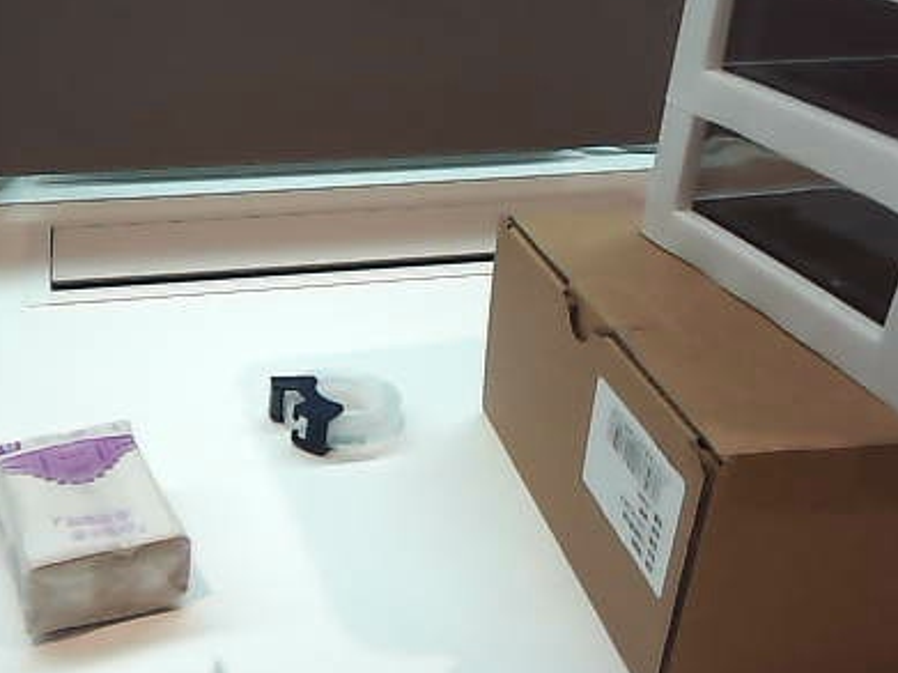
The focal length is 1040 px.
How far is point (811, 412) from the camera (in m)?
0.281
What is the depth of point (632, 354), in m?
0.310
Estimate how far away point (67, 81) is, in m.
0.640
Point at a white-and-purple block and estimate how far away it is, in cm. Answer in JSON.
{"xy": [88, 524], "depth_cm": 32.6}
